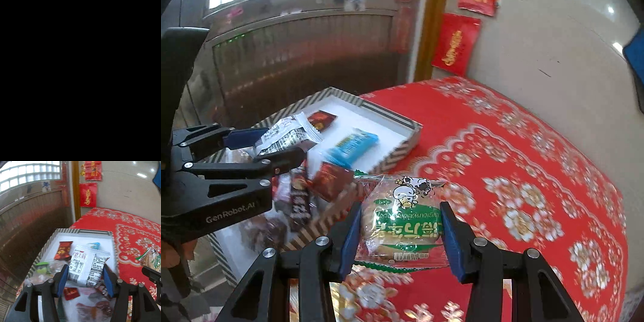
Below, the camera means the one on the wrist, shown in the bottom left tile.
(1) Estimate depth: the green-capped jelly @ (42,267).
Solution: 169 mm
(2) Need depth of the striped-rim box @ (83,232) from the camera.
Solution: 294 mm
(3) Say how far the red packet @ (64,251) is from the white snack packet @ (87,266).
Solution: 133 mm
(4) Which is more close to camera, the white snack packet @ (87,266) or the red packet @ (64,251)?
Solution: the white snack packet
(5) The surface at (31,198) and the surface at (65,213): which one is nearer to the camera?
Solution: the surface at (31,198)
